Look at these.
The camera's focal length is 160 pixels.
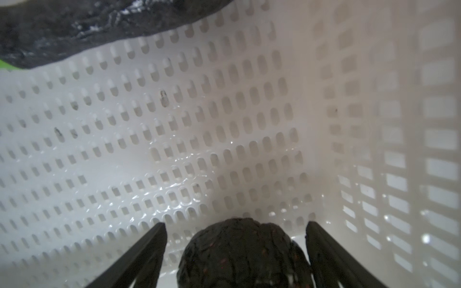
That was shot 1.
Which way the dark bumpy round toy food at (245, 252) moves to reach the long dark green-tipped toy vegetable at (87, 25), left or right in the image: left.
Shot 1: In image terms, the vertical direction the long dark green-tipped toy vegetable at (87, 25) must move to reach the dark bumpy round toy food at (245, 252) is down.
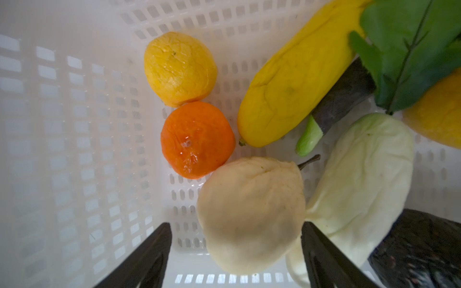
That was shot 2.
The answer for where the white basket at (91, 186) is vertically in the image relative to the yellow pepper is down.
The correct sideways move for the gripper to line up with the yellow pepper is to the right.
